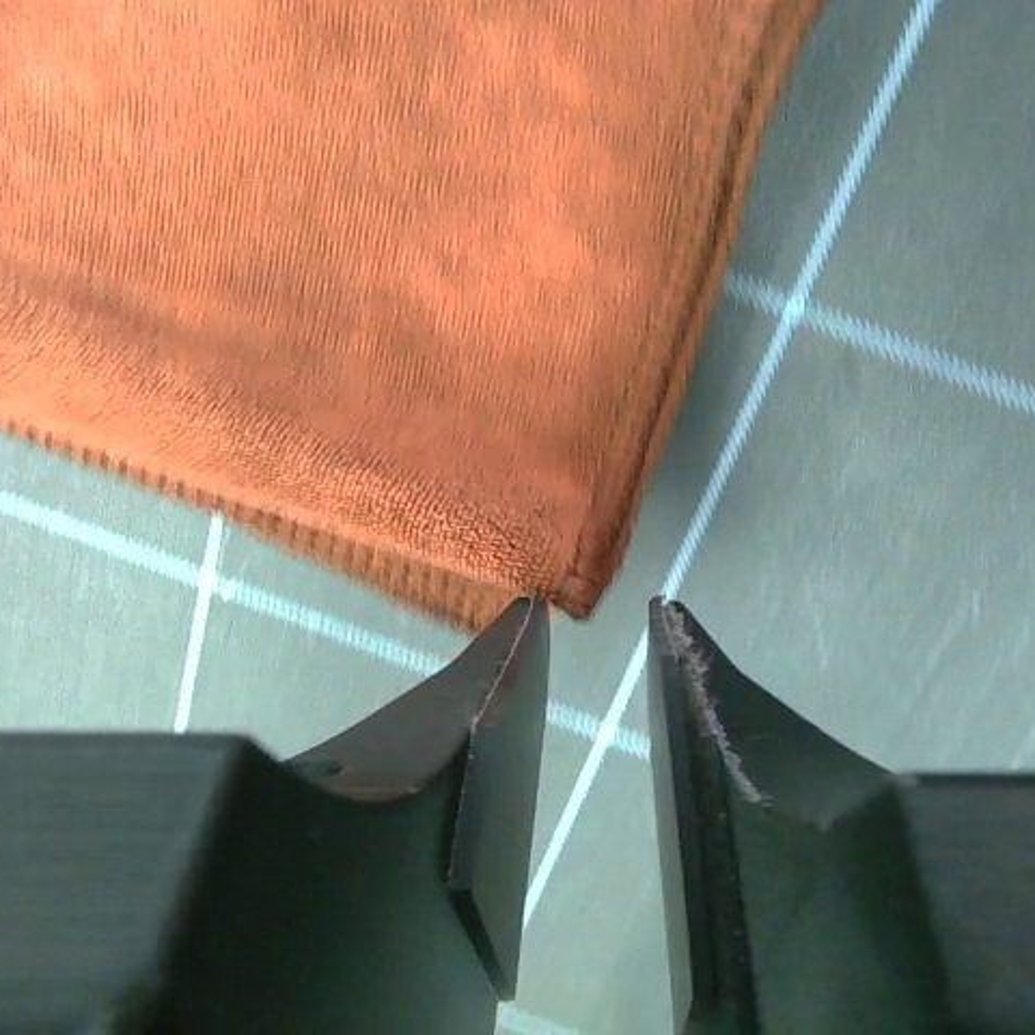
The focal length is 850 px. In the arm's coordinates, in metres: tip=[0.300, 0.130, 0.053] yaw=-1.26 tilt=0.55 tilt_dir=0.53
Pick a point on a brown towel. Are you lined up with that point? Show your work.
Brown towel: pixel (354, 274)
Going straight down, the gripper lands at: (609, 571)
Offset right in the image ≈ -0.051 m
Offset up in the image ≈ 0.056 m
Image right, in the arm's axes = (cos(yaw), sin(yaw)) = (cos(-1.26), sin(-1.26)) = (0.306, -0.952)
Image up, in the arm's axes = (-sin(yaw), cos(yaw)) = (0.952, 0.306)
Move = offset right × image right + offset up × image up = -0.051 × (0.306, -0.952) + 0.056 × (0.952, 0.306) = (0.038, 0.066) m
New position = tip + move = (0.300, 0.130) + (0.038, 0.066) = (0.338, 0.196) m
Distance to move = √(0.038² + 0.066²) = 0.076 m
Lined up (within 0.02 m)? 0.076 ≥ 0.02, so no
